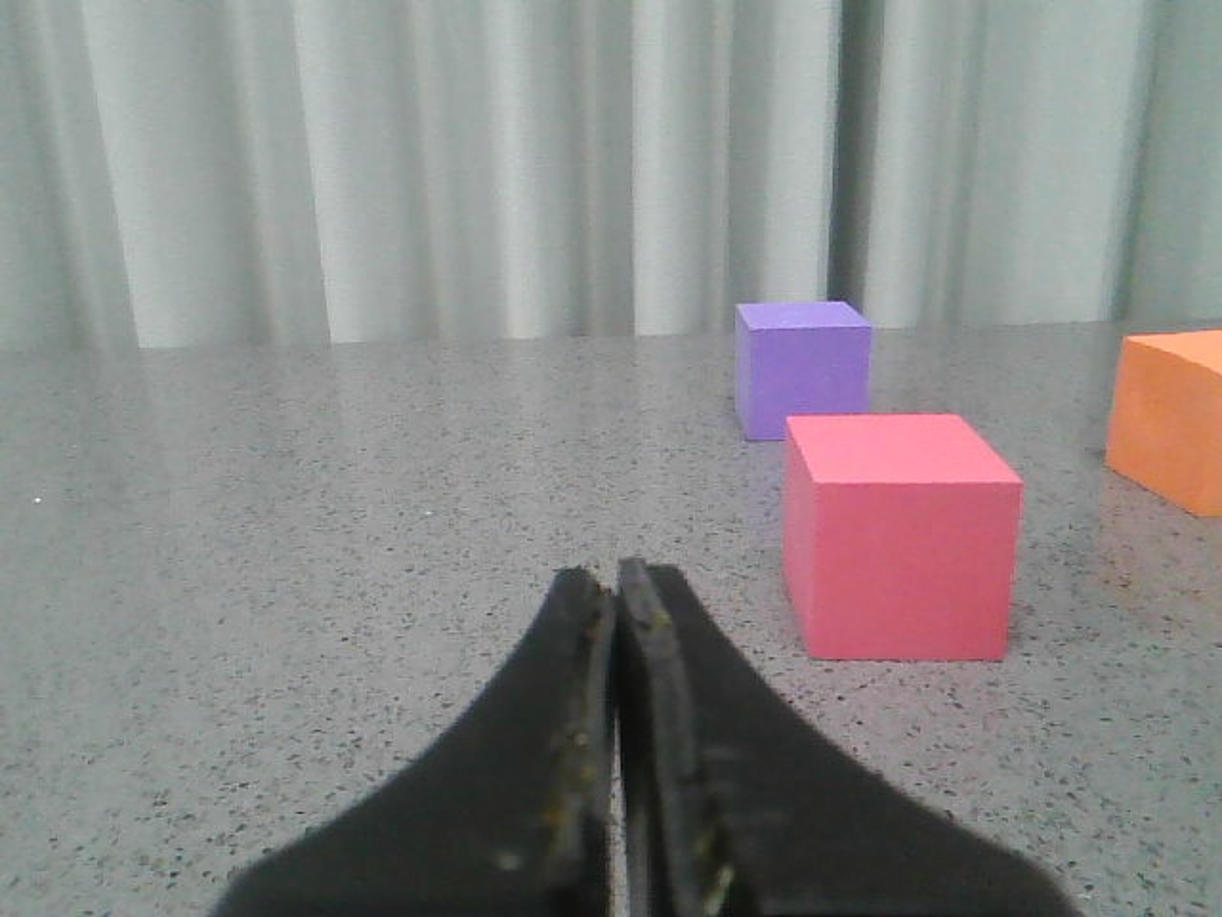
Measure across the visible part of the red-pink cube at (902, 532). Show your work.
Real size ~ 8.1 cm
Endpoints: (902, 415), (902, 658)
Apparent size = 658 - 415 = 243 px
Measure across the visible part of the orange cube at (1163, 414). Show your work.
Real size ~ 6.9 cm
Endpoints: (1163, 335), (1163, 495)
Apparent size = 495 - 335 = 160 px
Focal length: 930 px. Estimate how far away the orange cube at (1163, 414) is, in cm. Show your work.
Depth = focal length * real size / apparent size = 930 * 6.9 / 160 = 40.1 cm
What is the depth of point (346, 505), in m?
0.420
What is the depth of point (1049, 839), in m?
0.223
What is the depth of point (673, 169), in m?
0.673
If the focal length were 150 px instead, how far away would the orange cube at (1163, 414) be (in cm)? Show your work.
Depth = focal length * real size / apparent size = 150 * 6.9 / 160 = 6.5 cm
